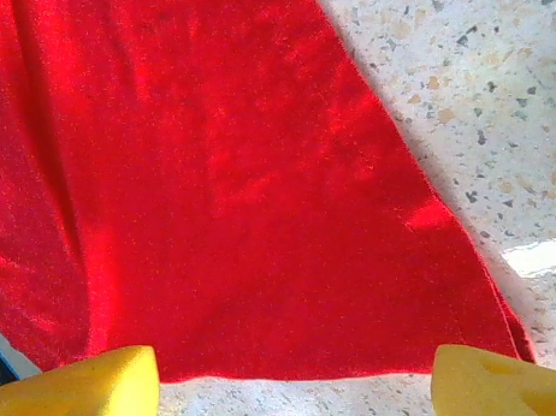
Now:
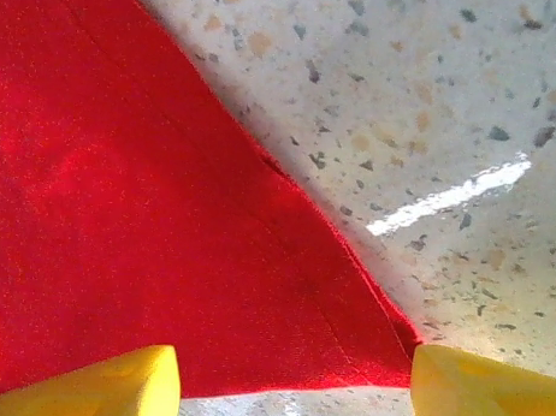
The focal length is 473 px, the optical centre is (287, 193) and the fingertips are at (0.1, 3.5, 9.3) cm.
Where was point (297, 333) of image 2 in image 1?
[428, 325]
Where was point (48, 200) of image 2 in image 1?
[233, 206]
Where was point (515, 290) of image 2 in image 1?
out of view
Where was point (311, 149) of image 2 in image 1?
[467, 188]
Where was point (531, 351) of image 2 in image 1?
out of view
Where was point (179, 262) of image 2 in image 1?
[337, 263]
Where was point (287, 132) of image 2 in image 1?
[451, 175]
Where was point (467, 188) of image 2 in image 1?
out of view
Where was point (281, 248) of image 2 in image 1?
[427, 257]
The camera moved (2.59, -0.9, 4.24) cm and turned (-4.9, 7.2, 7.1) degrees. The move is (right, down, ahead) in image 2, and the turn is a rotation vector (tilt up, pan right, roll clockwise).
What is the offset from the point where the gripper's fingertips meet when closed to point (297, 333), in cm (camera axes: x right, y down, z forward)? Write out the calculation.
In image 1: (428, 325)
Lens distortion: small
With the camera's turn undone = (428, 325) rotated by (4.9, -7.2, -7.1) degrees = (375, 265)
Shift in x = 375 - 297 = 78 px
Pixels from centre = 375 - 287 = 88 px
Depth = (focal length * move right - pixels from centre * move ahead) / shift = (473 * 2.59 - 88 * 4.24) / 78 = (1225.07 - 373.12) / 78 = 851.95 / 78 = 10.9 cm
Right of the camera = (x - centre x) * depth / focal length = (297 - 287) * 10.9 / 473 = 0.2 cm
Down from the camera = (y - centre y) * depth / focal length = (333 - 193) * 10.9 / 473 = 3.2 cm
Offset = (right, down, depth) - fingertips = (0.2, 3.2, 10.9) - (0.1, 3.5, 9.3) = (0.1, -0.3, 1.6) cm
Between the fingers? no
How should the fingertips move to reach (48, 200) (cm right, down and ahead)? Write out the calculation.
In image 1: (233, 206)
Lens distortion: small
With the camera's turn undone = (233, 206) rotated by (4.9, -7.2, -7.1) degrees = (171, 176)
Shift in x = 171 - 48 = 123 px
Pixels from centre = 171 - 287 = -116 px
Depth = (focal length * move right - pixels from centre * move ahead) / shift = (473 * 2.59 - (-116) * 4.24) / 123 = (1225.07 - (-491.84)) / 123 = 1716.91 / 123 = 14.0 cm
Right of the camera = (x - centre x) * depth / focal length = (48 - 287) * 14.0 / 473 = -7.1 cm
Down from the camera = (y - centre y) * depth / focal length = (200 - 193) * 14.0 / 473 = 0.2 cm
Offset = (right, down, depth) - fingertips = (-7.1, 0.2, 14.0) - (0.1, 3.5, 9.3) = (-7.2, -3.3, 4.7) cm
Between the fingers? no
